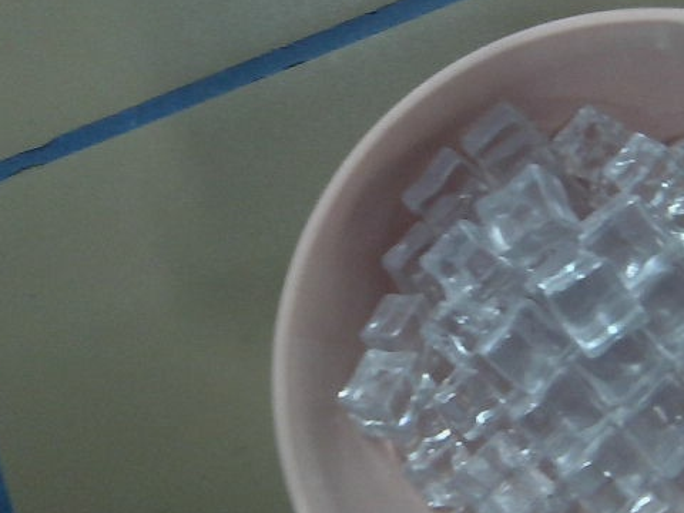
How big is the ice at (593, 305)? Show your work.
True size ≈ 2.8 cm
Opposite edges: (566, 265), (617, 339)
Size in the image = √((617 - 566)² + (339 - 265)²) = 90 px
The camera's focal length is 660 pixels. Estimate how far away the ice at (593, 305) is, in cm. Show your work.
Depth = focal length × true size / size in the image = 660 × 2.8 / 90 = 20.5 cm
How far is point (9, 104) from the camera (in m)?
0.31
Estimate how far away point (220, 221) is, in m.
0.29
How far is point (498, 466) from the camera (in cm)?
22.2
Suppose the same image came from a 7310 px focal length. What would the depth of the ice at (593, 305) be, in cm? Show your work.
Depth = focal length × true size / size in the image = 7310 × 2.8 / 90 = 227.4 cm
